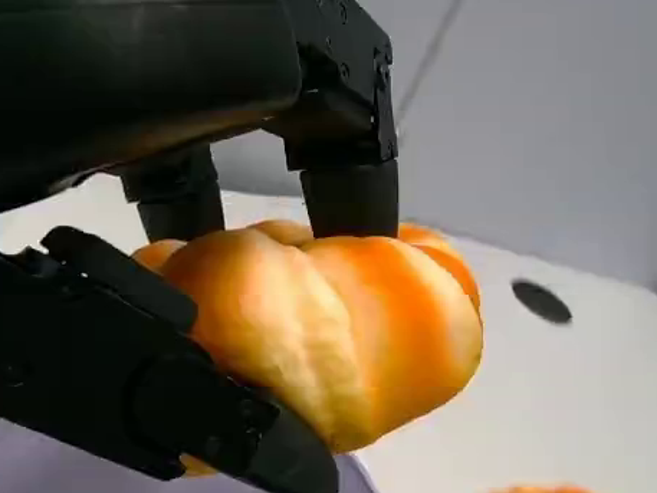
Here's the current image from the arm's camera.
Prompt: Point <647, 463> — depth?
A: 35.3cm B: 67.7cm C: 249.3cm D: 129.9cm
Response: A

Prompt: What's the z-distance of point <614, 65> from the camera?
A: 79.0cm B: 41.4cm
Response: B

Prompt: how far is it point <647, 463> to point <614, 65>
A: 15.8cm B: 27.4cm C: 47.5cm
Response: B

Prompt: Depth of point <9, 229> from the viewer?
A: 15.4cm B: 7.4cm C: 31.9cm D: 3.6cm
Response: C

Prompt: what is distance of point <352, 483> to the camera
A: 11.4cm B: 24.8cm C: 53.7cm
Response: B

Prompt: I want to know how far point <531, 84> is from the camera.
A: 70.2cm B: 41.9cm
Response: B

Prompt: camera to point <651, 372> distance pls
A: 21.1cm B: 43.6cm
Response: B

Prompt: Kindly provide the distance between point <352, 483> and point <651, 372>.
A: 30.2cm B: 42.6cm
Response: A

